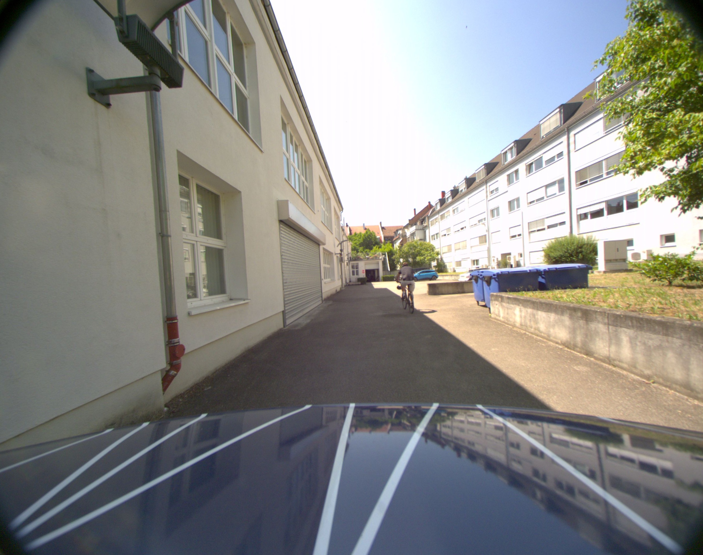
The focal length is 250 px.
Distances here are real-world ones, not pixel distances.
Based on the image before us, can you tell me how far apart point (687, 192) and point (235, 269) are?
27.7ft

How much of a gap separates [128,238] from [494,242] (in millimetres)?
36138

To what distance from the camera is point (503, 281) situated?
261 inches

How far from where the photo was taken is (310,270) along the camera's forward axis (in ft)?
36.5

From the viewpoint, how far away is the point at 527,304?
5269 millimetres

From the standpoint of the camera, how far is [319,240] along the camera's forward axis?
38.5ft

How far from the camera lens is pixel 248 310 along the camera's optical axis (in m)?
5.21

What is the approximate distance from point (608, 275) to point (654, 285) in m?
8.60

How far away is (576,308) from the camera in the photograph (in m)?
4.31

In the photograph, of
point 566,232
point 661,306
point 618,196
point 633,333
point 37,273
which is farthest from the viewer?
point 566,232

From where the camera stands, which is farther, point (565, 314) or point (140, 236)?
point (565, 314)

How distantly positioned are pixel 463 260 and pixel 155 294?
42.7 metres

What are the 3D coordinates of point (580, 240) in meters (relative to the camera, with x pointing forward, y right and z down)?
(16.38, 15.07, -2.61)

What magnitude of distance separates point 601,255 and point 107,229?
18513 mm

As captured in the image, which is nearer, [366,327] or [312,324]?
[366,327]

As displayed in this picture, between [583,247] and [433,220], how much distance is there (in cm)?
3719

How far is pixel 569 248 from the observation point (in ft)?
52.9

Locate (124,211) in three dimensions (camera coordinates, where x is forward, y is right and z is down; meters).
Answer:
(2.53, -2.34, -0.70)

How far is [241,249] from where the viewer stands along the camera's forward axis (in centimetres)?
510

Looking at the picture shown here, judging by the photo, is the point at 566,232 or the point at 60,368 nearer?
the point at 60,368

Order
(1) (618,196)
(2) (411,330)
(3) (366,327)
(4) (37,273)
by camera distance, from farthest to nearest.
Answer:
(1) (618,196), (3) (366,327), (2) (411,330), (4) (37,273)

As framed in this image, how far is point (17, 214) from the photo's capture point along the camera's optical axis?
174 cm

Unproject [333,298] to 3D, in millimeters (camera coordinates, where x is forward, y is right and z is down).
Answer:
(16042, -1251, 1162)
